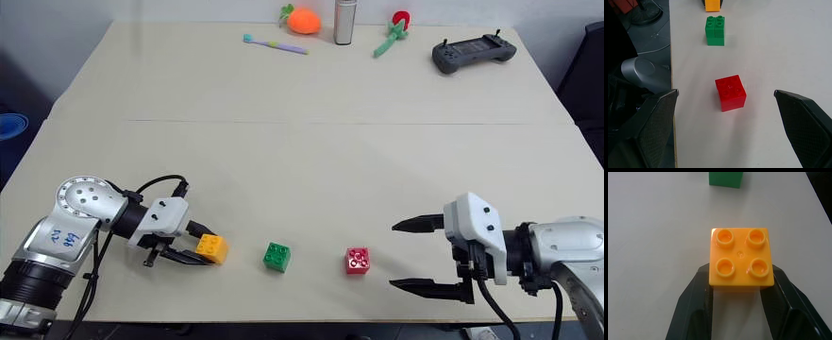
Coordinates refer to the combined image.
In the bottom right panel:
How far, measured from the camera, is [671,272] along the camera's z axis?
0.10m

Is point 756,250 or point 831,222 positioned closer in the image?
point 756,250

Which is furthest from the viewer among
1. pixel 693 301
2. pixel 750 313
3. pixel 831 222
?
pixel 831 222

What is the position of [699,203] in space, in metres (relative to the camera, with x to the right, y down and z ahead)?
(-0.021, -0.055, 0.143)

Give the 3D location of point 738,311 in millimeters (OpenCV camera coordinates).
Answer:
(12, 36, 91)

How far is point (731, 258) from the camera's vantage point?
0.07 m

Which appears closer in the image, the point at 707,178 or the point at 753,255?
the point at 753,255

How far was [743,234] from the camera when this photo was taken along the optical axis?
0.08m

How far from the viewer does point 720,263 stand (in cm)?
7.1

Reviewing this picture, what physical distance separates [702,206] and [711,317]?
0.354 ft

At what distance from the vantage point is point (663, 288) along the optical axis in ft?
0.32

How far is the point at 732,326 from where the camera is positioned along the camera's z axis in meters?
0.09

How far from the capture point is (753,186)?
0.15m

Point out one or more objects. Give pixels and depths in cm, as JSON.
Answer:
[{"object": "yellow-orange brick", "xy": [740, 258], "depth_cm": 7.4}]

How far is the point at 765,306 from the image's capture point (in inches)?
3.19

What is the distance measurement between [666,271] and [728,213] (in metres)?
0.08
